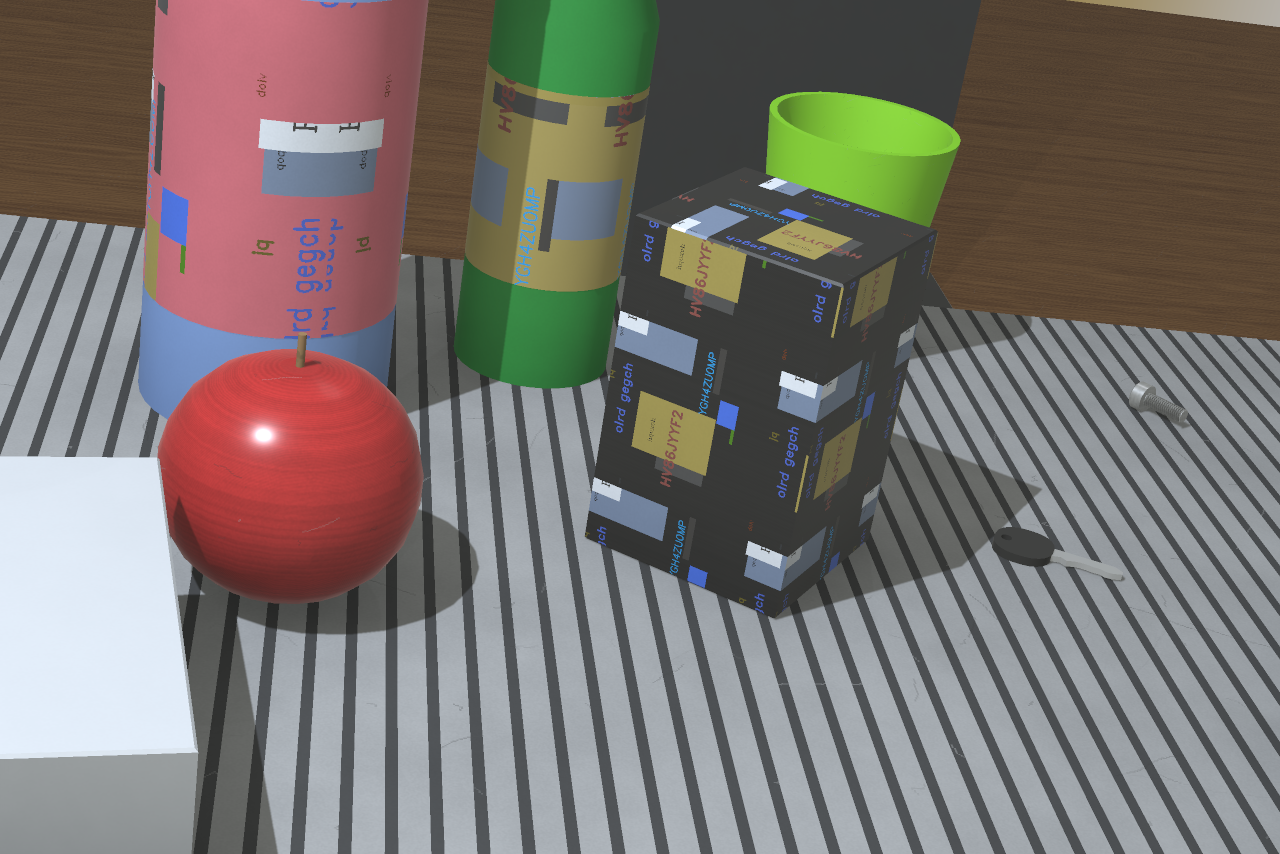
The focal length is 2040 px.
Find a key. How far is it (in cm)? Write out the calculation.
Location: (1043, 552)
Edge pixels: (993, 538), (1121, 574)
Apparent size = √((1121 − 993)² + (574 − 538)²) = 133 px
Physical size ≈ 4.5 cm
Depth = focal length × physical size ÷ apparent size = 2040 × 4.5 ÷ 133 = 69.0 cm
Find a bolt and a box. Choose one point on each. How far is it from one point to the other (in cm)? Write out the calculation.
Bolt: pixel (1149, 399), depth ≈ 83.4 cm
Box: pixel (755, 384), depth ≈ 62.0 cm
Gap across the image ≈ 17.3 cm
Depth gap = 83.4 − 62.0 = 21.4 cm
Straight-line distance = √(gap across the image² + depth gap²) = √(17.3² + 21.4²) = 27.5 cm
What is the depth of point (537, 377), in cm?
77.0
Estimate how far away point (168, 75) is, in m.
0.658
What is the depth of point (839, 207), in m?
0.657
